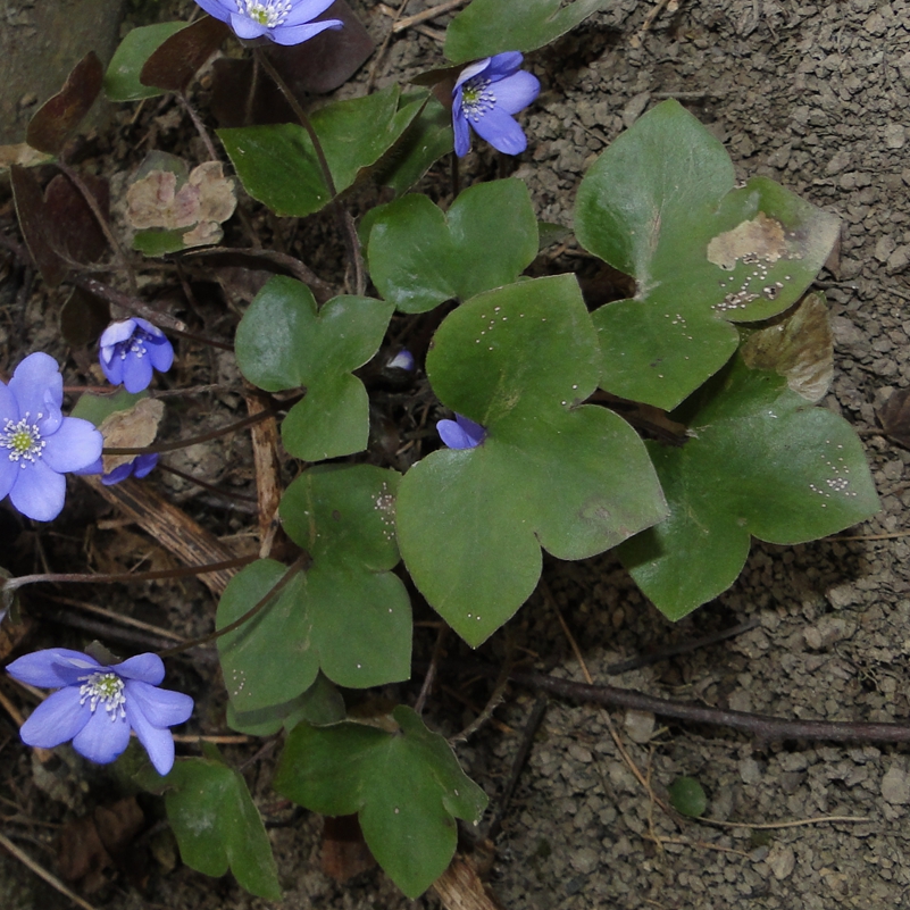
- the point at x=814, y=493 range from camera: 180 mm
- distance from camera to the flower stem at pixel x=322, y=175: 204 mm
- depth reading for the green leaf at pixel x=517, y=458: 179 mm
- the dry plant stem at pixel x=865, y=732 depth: 191 mm
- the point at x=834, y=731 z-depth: 193 mm
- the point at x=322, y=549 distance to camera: 193 mm
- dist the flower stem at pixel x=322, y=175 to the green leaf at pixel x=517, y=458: 57 mm
